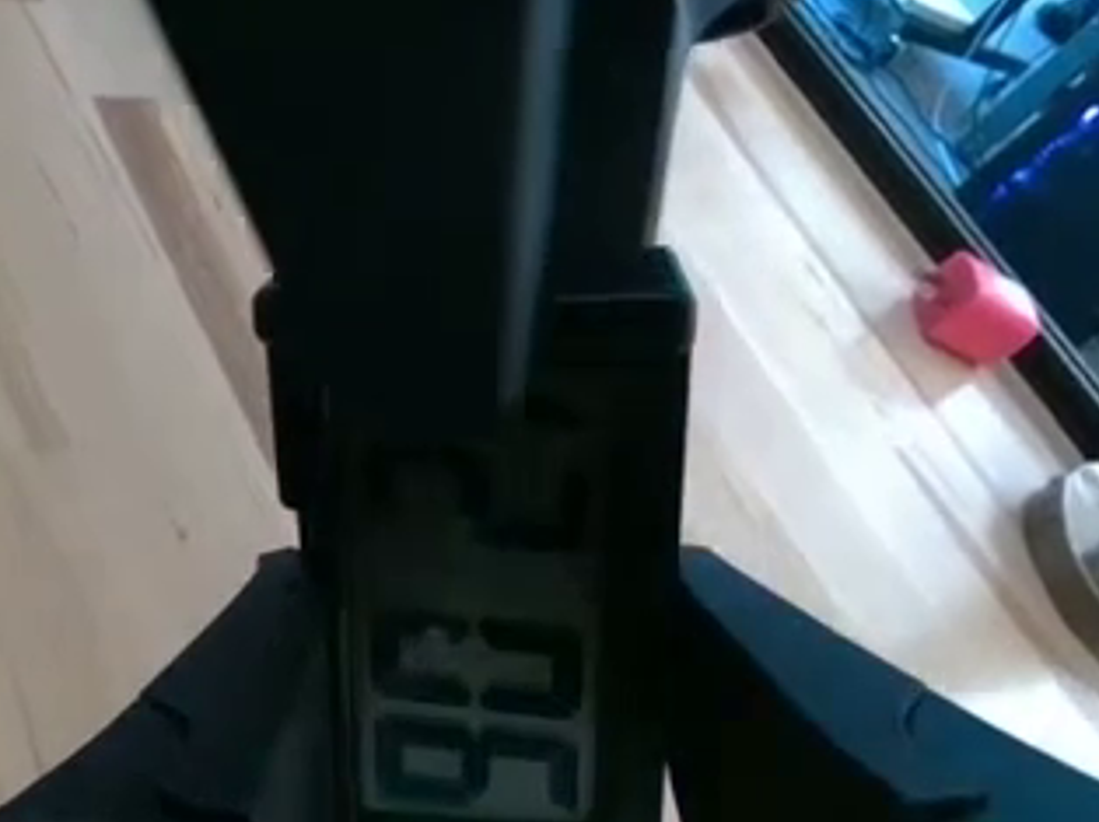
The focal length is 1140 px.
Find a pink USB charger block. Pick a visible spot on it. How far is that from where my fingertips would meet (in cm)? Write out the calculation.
Where the fingertips would meet: pixel (520, 590), depth ≈ 10.9 cm
Pink USB charger block: pixel (971, 306), depth ≈ 49.0 cm
Ahead = object depth - fingertip depth = 49.0 - 10.9 = 38.1 cm
Right of the fingertips ≈ 23.1 cm
Down from the fingertips ≈ -5.7 cm
Straight-line distance = √(ahead² + right² + down²) = √(38.1² + 23.1² + (-5.7)²) = 44.9 cm
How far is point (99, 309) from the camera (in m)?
0.292
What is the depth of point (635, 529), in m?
0.093
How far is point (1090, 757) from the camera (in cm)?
39.1
